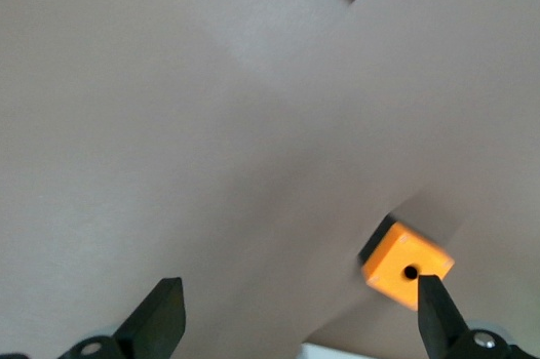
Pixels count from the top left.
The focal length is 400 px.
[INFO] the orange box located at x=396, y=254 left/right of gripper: right
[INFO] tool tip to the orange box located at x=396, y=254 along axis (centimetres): 28
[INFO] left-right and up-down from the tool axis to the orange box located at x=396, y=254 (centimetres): 9 to the right / 11 down
